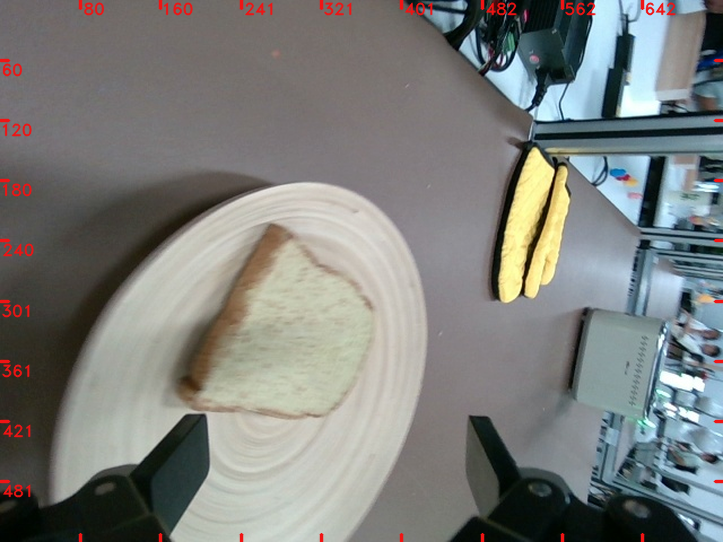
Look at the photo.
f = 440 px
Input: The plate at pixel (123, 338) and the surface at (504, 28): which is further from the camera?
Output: surface at (504, 28)
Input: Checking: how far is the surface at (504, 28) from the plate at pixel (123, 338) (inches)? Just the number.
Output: 21.6
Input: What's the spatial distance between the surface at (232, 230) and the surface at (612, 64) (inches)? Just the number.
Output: 43.6
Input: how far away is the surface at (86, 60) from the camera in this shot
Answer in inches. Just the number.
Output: 8.3
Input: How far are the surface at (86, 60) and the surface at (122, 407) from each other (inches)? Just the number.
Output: 6.7
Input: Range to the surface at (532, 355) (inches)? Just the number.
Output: 32.7
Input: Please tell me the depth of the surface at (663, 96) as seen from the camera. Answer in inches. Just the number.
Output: 60.9
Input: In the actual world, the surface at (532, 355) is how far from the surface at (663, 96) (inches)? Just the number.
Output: 51.2
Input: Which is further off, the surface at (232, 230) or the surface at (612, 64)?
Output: surface at (612, 64)
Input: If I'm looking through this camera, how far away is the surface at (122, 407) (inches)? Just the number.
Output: 8.5
